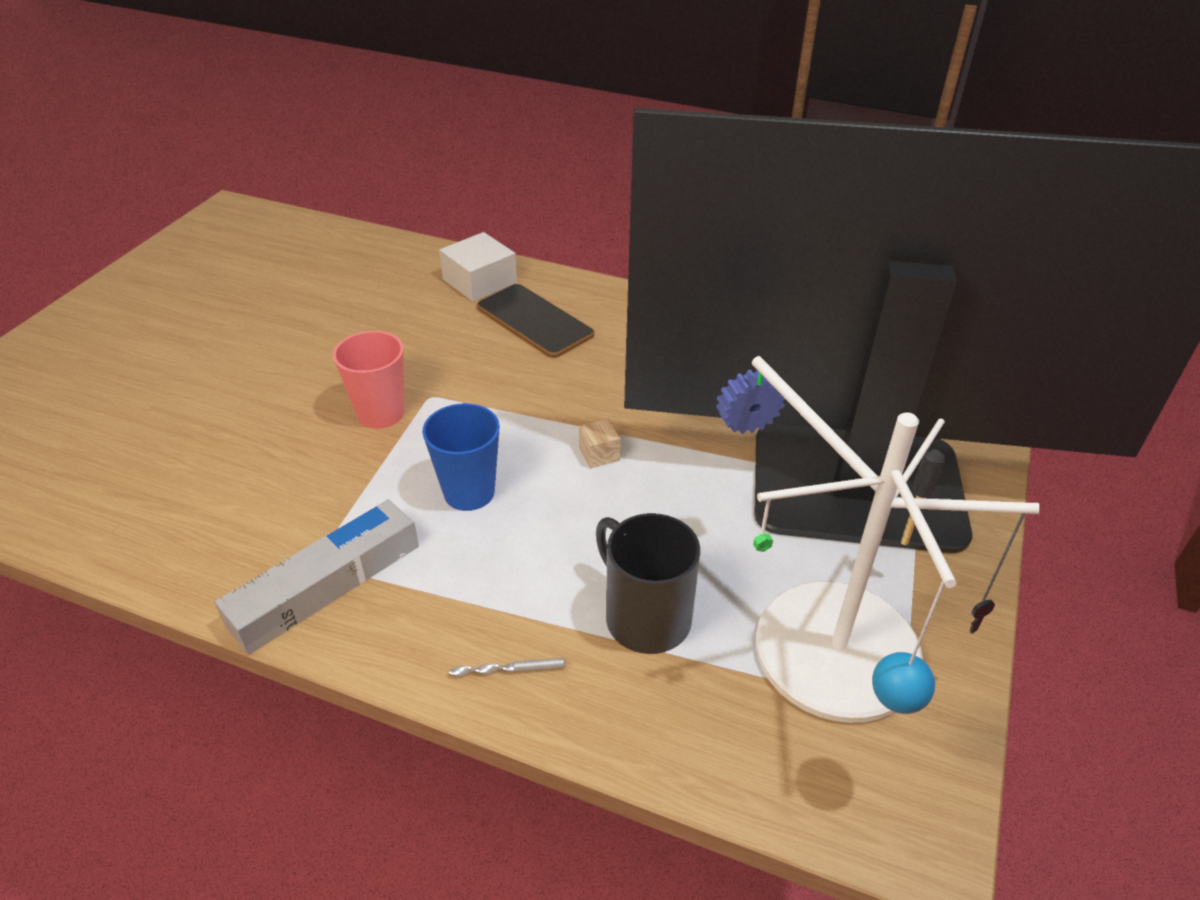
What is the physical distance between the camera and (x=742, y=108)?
3.74 meters

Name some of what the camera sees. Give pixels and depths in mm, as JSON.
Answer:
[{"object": "key", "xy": [980, 613], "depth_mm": 745}, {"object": "phone", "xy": [535, 320], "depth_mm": 1208}]

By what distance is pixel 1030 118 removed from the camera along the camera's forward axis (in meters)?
3.34

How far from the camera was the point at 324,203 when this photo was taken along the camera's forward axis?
318.3 cm

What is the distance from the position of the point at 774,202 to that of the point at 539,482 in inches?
15.33

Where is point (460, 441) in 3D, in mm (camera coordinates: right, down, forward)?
(-147, -9, 974)

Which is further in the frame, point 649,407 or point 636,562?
point 649,407

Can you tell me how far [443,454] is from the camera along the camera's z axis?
0.90m

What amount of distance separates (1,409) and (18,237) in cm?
234.9

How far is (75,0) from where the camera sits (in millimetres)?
4759

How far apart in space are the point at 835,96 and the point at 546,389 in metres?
1.79

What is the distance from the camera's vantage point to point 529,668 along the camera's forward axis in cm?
81.7

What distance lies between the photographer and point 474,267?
1.23 metres

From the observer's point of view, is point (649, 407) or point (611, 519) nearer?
point (611, 519)

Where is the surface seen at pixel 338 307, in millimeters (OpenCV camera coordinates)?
(-352, -192, 1242)

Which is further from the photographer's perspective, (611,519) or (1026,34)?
(1026,34)

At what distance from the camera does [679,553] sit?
84.4 cm

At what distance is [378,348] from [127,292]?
457 mm
